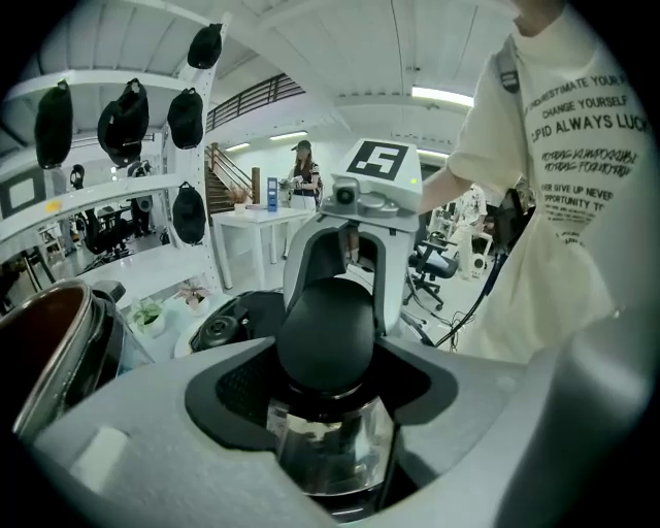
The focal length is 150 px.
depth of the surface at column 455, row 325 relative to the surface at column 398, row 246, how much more 1.061 metres
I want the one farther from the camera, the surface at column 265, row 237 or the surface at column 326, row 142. The surface at column 326, row 142
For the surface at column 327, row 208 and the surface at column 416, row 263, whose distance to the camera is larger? The surface at column 416, row 263
